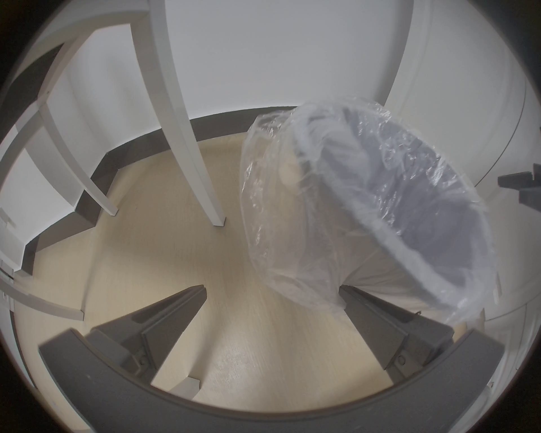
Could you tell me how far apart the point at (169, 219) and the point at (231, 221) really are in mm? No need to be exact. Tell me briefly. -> Best guess: 165 mm.
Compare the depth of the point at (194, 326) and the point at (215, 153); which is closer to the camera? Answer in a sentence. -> The closer one is the point at (194, 326).
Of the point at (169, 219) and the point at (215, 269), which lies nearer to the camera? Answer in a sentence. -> That would be the point at (215, 269).
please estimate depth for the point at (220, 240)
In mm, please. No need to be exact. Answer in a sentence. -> The point at (220, 240) sits about 302 mm away.
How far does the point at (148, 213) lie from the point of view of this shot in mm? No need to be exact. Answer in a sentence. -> The camera is 326 mm from the point at (148, 213).
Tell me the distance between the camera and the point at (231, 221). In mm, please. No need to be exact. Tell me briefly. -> Roughly 326 mm from the viewpoint.
